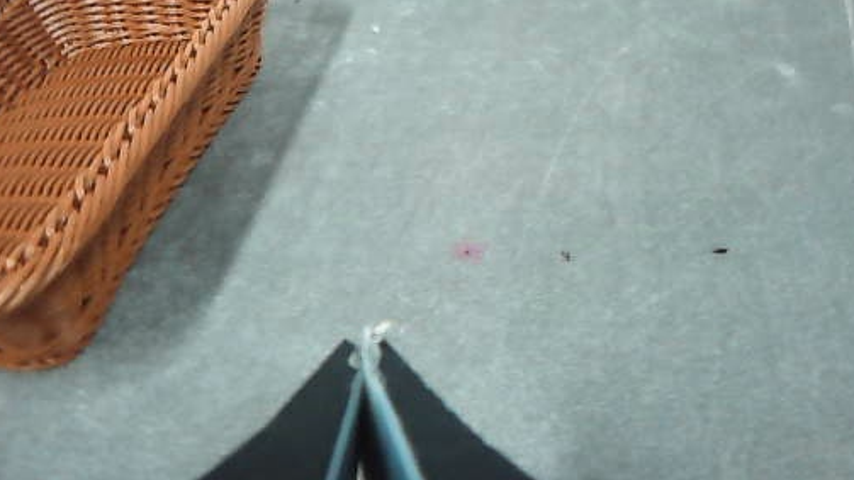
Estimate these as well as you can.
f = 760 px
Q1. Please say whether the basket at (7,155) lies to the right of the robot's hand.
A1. No.

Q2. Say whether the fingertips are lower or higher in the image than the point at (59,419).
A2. Higher.

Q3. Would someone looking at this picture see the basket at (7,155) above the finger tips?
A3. Yes.

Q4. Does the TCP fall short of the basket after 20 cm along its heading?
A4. Yes.

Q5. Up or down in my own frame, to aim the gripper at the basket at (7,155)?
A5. Down.

